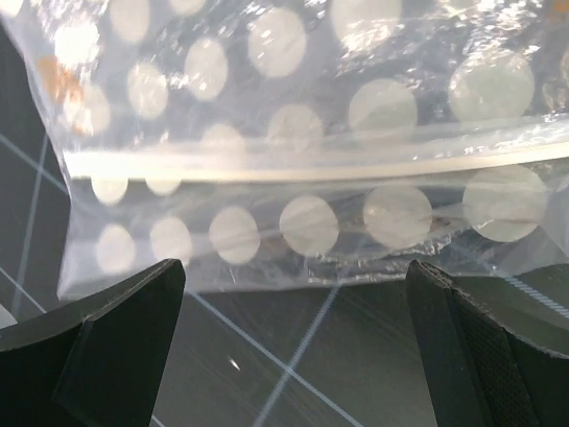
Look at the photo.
### From the camera, how far is the spot at pixel (315, 307)? In meters, please. Just the number.
0.201

### I want to know how far the spot at pixel (94, 273) is from the camera. In meters, please. Just the number.
0.256

### Taking depth into account, what's the distance between the spot at pixel (315, 307) and the spot at pixel (489, 102)? In meters, please. Just the number.
0.121

